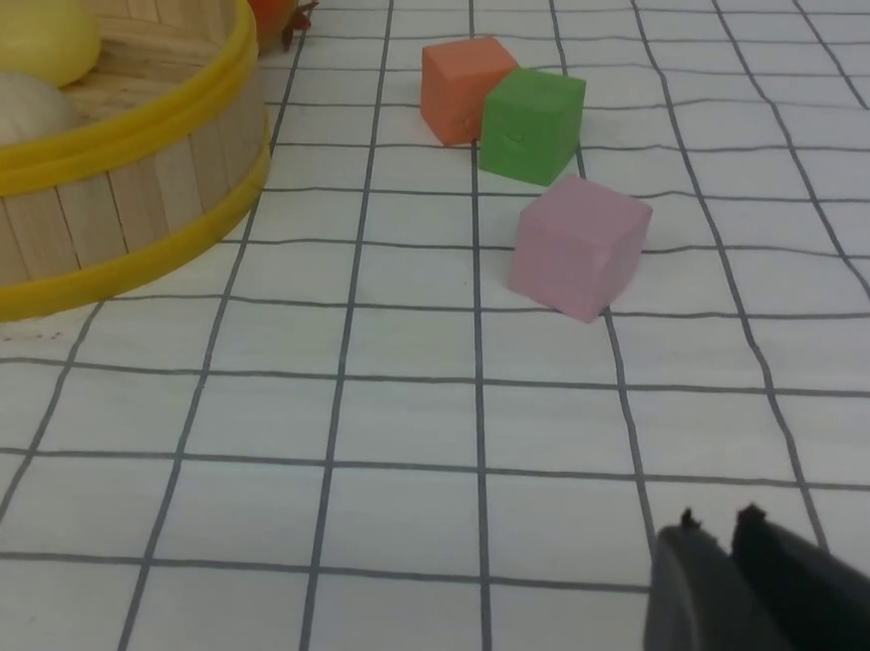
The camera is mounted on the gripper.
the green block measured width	44 mm
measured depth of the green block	383 mm
